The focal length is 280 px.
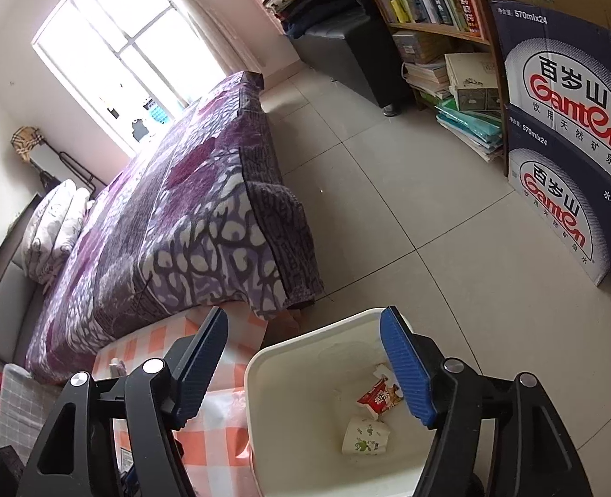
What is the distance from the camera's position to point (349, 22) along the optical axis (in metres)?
0.754

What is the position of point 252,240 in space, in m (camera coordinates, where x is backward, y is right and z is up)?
(-0.448, -0.087, 0.013)

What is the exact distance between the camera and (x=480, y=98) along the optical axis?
1.548ft

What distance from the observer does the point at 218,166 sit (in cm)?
53.9

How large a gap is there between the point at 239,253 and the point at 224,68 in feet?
6.540

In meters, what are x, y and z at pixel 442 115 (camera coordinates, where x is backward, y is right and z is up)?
(-0.640, 0.385, 0.372)

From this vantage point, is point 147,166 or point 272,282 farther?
point 147,166

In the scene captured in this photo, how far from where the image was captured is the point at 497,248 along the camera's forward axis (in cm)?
49.8

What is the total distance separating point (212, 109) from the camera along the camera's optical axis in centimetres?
91.6

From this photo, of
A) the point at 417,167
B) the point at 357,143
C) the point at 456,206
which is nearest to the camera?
the point at 456,206

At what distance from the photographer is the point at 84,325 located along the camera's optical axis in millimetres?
572

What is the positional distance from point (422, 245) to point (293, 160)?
27.02 inches

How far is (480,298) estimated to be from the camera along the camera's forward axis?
0.467 m

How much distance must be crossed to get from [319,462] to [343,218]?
0.619 metres

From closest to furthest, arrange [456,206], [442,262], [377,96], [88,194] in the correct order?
[442,262] → [456,206] → [377,96] → [88,194]

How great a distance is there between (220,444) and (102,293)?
49.3cm

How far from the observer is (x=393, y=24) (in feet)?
2.011

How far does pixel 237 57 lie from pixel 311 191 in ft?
5.215

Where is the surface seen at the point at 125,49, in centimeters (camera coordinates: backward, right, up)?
(-149.3, -153.5, 167.9)

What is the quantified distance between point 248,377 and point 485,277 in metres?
0.488

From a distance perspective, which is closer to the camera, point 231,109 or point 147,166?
point 231,109

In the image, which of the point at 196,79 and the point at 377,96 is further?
the point at 196,79

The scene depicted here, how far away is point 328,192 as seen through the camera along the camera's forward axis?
877mm
